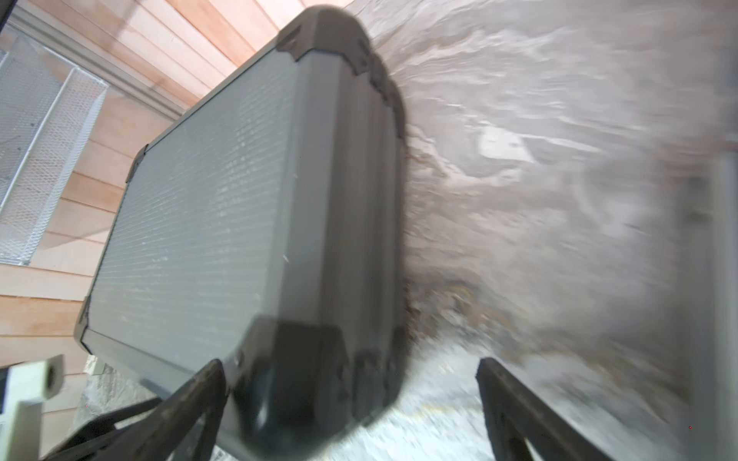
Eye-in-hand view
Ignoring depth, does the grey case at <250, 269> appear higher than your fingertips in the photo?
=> Yes.
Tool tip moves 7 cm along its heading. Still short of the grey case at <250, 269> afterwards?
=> No.
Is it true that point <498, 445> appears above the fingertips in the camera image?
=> No.
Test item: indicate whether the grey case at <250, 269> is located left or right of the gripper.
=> Left.
